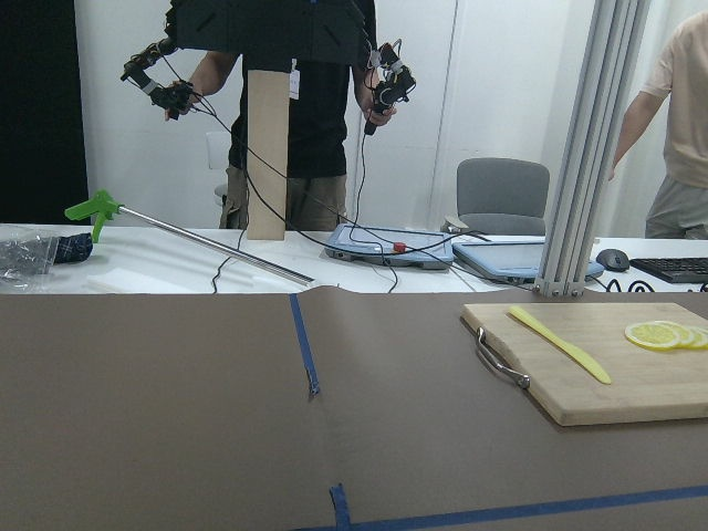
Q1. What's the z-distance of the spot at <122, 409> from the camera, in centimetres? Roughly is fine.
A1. Depth: 44cm.

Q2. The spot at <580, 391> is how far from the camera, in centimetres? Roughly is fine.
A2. Looks like 49cm.

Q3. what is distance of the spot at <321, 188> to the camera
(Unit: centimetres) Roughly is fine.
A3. I'd estimate 161cm.

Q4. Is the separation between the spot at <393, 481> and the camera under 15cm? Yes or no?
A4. No

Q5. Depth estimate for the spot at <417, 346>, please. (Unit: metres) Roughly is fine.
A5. Looks like 0.59m.

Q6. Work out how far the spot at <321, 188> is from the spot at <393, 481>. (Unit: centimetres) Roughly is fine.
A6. Approximately 131cm.

